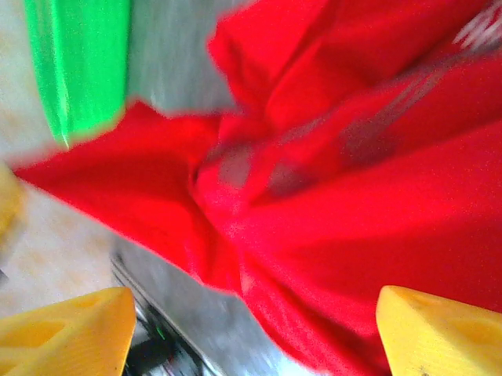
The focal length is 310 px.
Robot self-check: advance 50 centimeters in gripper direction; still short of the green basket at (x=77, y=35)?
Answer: No.
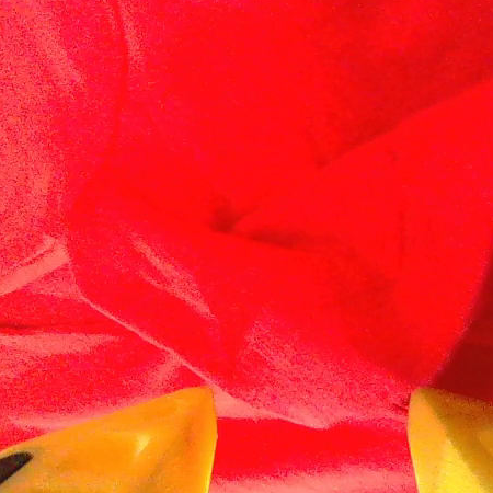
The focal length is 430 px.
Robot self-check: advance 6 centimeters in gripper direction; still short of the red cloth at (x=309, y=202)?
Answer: No.
